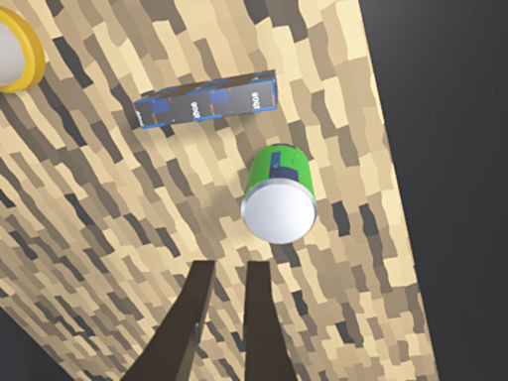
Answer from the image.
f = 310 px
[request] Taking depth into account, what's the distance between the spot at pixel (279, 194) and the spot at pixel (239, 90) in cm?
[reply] 10.0 cm
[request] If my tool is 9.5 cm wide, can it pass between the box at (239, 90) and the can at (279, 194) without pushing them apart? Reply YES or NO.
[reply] NO
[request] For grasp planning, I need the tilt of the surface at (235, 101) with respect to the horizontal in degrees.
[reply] 0°
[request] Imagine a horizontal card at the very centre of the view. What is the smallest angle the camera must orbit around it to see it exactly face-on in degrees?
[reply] 28°
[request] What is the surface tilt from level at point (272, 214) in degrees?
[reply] 0°
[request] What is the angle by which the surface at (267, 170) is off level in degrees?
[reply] 90°
